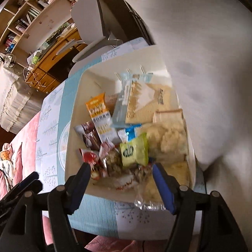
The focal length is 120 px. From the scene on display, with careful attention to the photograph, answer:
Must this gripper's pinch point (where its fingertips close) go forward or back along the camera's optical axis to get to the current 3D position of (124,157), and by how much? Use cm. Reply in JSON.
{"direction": "forward", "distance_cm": 7.6}

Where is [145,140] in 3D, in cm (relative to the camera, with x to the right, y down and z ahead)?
(2.9, 2.2, 17.4)

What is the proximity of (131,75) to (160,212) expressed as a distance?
1.042 feet

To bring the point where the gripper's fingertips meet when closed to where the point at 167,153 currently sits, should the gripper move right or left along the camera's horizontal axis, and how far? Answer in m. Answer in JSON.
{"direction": "right", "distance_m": 0.070}

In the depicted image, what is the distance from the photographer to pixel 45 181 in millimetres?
380

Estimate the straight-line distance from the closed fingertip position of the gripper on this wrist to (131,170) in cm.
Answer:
9.1

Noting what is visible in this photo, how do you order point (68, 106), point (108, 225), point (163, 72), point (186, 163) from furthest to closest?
point (68, 106) → point (163, 72) → point (108, 225) → point (186, 163)

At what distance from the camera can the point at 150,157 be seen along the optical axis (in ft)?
0.615

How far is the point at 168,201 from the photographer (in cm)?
6.8

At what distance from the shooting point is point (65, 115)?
1.410ft

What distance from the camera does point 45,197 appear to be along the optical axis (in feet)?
0.199

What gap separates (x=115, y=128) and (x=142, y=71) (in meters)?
0.189

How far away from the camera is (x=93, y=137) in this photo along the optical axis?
0.259 metres

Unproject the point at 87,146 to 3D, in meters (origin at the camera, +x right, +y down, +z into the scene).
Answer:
(-0.089, 0.046, 0.262)

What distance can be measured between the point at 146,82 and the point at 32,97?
1.751 metres

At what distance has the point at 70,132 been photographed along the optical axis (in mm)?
249

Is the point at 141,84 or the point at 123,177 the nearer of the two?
the point at 123,177

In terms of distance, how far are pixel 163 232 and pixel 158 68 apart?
0.413 m

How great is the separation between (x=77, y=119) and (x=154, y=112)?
0.588 ft

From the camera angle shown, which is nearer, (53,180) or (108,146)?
(108,146)

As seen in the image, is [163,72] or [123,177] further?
[163,72]

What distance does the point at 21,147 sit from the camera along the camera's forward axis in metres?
0.918

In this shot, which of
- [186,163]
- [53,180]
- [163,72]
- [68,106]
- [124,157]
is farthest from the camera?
[68,106]

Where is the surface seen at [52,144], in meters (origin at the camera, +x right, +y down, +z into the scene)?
(-0.303, 0.073, 0.418)

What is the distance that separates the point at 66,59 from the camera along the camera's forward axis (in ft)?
4.911

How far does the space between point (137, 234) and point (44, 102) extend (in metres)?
0.772

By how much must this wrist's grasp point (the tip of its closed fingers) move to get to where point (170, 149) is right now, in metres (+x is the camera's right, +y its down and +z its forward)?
(0.075, -0.007, 0.051)
